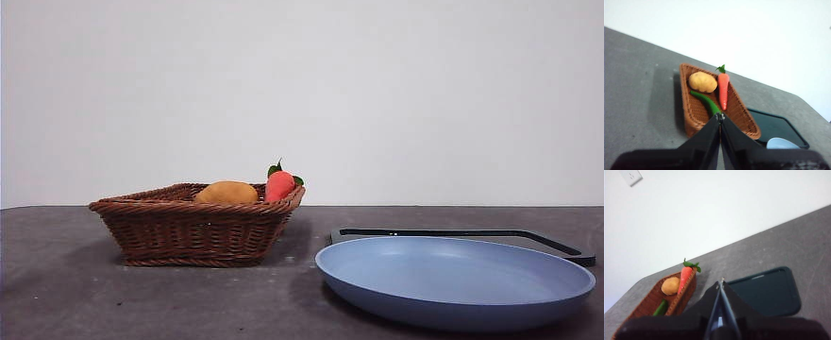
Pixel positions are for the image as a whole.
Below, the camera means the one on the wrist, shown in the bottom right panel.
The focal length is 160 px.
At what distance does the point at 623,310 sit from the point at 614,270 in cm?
40.3

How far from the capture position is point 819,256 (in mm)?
414

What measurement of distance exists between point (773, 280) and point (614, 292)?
118.7cm

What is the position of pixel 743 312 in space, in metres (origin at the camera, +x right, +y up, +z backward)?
(0.012, -0.030, -0.082)

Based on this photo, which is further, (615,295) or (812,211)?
(615,295)

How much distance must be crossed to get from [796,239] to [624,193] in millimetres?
783

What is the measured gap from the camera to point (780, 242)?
56.8 centimetres

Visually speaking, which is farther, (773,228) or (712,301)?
(773,228)

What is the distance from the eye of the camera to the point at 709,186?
67.5cm

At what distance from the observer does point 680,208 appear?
748mm

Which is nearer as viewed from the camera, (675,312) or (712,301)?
(712,301)

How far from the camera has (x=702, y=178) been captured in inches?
26.13

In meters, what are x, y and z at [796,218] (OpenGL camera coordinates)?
(0.317, 0.151, -0.671)

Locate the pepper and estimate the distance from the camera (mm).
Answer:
(660, 307), 506 mm

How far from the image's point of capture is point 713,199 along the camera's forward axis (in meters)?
0.697

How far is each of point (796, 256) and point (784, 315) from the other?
0.666 feet

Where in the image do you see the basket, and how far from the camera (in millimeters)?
(650, 302), 567 millimeters

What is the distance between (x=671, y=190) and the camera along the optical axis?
0.716 m

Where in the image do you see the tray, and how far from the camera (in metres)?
(770, 292), 0.391 metres

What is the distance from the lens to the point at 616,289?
1135mm
